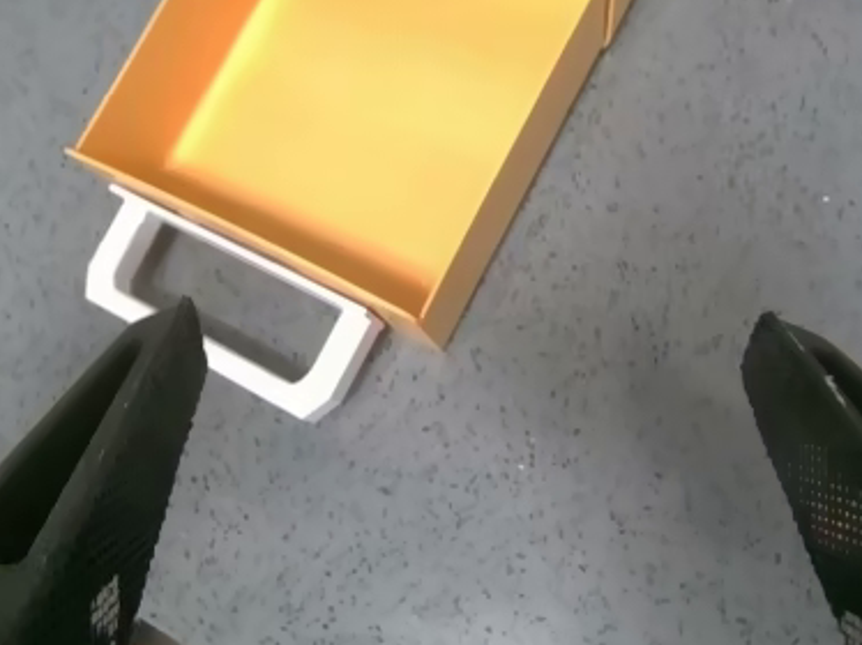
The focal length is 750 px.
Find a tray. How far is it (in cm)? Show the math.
Location: (353, 107)
Endpoints: (156, 8), (518, 207)
Size in the image = sqrt((518 - 156)^2 + (207 - 8)^2) = 413 px
True size ≈ 20.0 cm
Depth = focal length * true size / size in the image = 750 * 20.0 / 413 = 36.3 cm
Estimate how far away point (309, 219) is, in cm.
38.9
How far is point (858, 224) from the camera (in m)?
0.336
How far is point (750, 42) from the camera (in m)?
0.365
